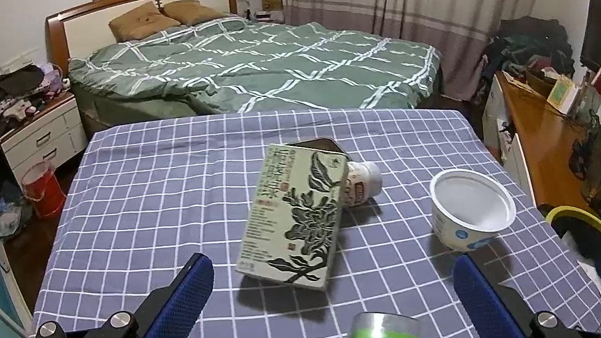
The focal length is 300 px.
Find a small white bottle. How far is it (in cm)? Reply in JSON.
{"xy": [364, 182], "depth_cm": 30.2}
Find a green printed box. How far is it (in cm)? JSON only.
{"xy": [296, 215], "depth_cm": 23.4}
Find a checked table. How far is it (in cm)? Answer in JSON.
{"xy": [140, 196], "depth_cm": 30.6}
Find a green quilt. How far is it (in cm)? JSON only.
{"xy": [260, 66], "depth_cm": 125.3}
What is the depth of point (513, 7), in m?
2.158
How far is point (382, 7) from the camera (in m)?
2.658
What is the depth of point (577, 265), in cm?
25.8
